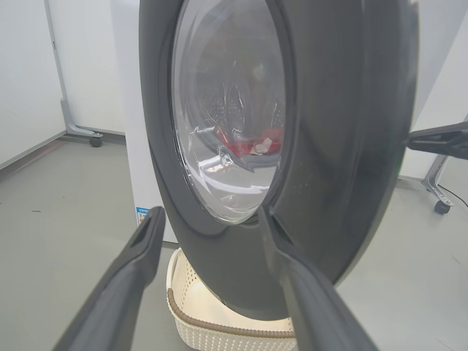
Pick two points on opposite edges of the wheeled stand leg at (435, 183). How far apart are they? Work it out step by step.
Actual size ≈ 21.1 cm
Endpoints: (433, 162), (439, 213)
Apparent size = √((439 - 433)² + (213 - 162)²) = 51 px
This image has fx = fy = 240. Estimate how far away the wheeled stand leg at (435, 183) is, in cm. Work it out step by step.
Depth = focal length × actual size / apparent size = 240 × 21.1 / 51 = 99.3 cm
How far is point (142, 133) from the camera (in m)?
0.503
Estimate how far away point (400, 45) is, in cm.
8.3
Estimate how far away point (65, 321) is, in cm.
47.9
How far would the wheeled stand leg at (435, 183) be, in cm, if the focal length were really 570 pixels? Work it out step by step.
Depth = focal length × actual size / apparent size = 570 × 21.1 / 51 = 235.8 cm
